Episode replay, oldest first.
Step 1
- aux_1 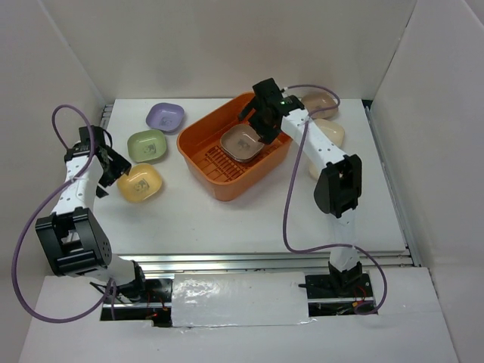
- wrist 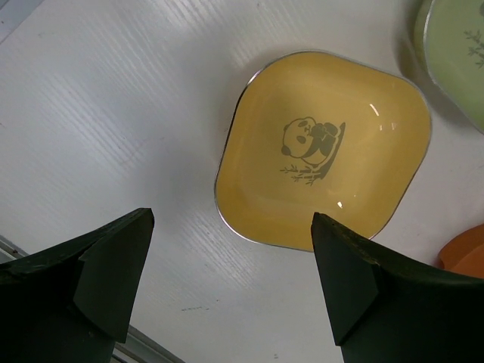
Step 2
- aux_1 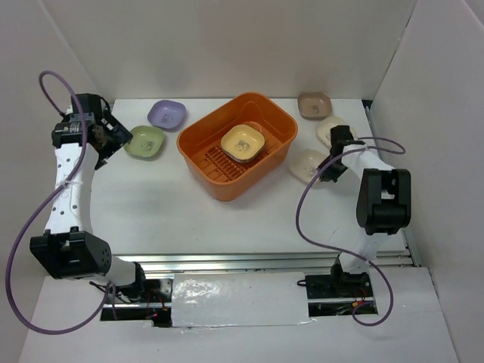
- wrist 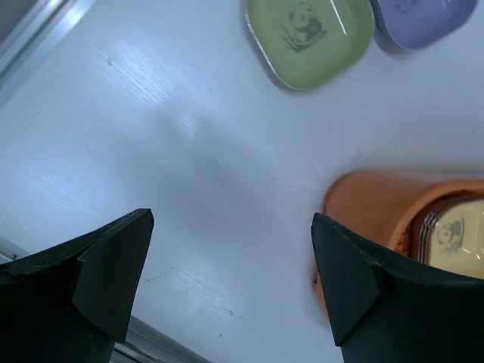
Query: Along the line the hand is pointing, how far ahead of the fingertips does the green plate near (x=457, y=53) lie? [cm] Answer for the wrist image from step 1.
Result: 13.2 cm
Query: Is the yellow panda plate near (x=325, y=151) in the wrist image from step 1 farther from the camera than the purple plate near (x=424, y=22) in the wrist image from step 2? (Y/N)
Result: N
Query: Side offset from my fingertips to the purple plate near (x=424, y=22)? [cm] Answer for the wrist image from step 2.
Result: right 24.8 cm
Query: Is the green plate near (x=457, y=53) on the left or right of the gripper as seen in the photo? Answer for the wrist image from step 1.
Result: right
